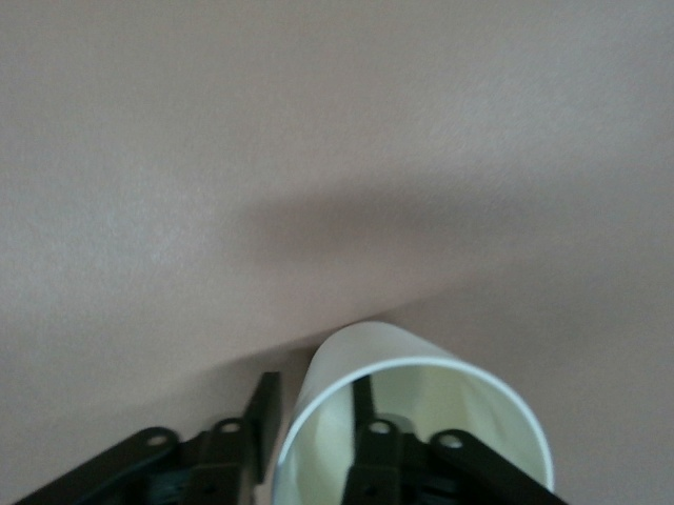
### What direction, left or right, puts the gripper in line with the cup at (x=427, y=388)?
right

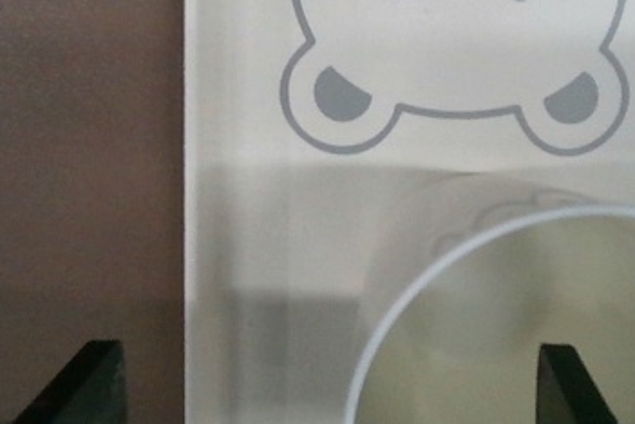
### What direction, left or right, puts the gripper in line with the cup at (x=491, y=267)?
right

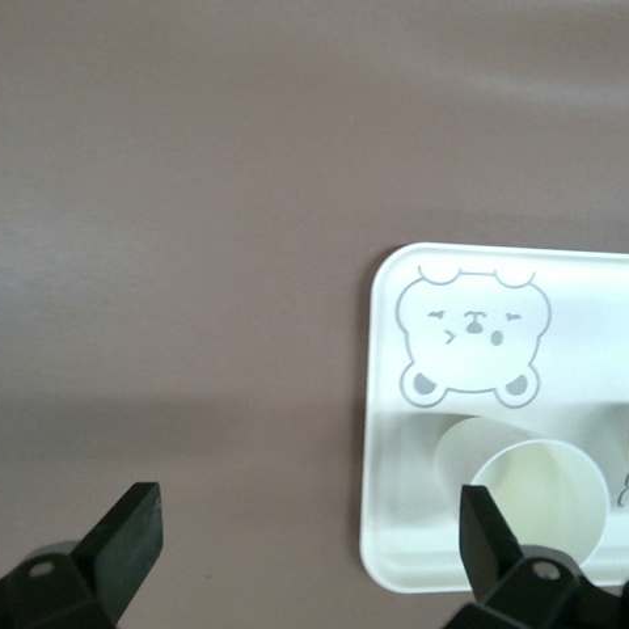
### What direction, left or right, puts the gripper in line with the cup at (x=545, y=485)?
right

